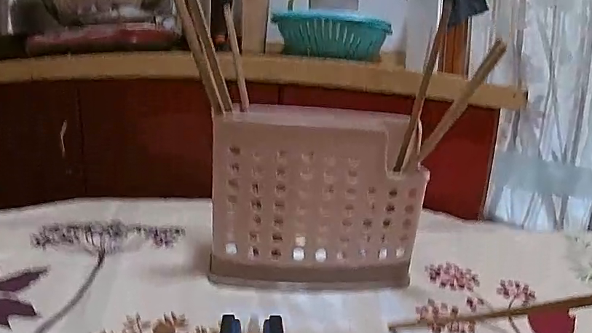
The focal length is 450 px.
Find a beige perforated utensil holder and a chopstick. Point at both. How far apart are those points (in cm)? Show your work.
Beige perforated utensil holder: pixel (311, 208), depth ≈ 36.1 cm
Chopstick: pixel (501, 313), depth ≈ 35.2 cm
Offset across the image ≈ 19.9 cm
Depth offset = 36.1 - 35.2 = 0.9 cm
Straight-line distance = √(offset across the image² + depth offset²) = √(19.9² + 0.9²) = 19.9 cm
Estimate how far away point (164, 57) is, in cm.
70.0
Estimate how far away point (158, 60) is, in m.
0.704
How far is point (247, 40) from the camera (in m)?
1.126
